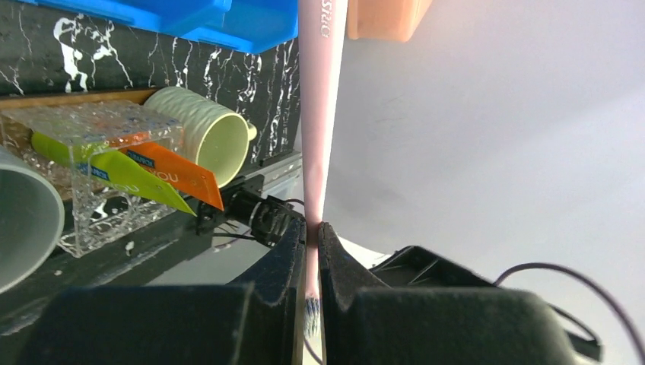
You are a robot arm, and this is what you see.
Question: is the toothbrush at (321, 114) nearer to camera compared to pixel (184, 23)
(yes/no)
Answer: yes

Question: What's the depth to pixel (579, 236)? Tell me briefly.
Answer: Pixel (579, 236) has a depth from the camera of 0.66 meters.

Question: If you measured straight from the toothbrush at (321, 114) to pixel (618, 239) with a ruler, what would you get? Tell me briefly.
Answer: Pixel (618, 239) lies at a distance from the toothbrush at (321, 114) of about 0.79 meters.

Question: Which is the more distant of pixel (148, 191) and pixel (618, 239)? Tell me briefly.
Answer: Of the two, pixel (148, 191) and pixel (618, 239), the farther is pixel (618, 239).

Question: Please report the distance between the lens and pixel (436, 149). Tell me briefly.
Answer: From the lens, pixel (436, 149) is about 0.74 meters away.

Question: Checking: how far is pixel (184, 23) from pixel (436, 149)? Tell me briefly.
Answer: The 3D distance between pixel (184, 23) and pixel (436, 149) comes to 0.59 meters.

